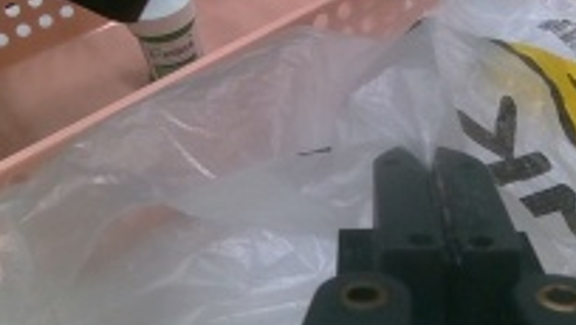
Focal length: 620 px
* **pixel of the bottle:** 165,26
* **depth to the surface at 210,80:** 26.6 cm
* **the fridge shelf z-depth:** Can't see any fridge shelf
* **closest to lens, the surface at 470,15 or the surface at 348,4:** The surface at 348,4
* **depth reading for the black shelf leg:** Not in view
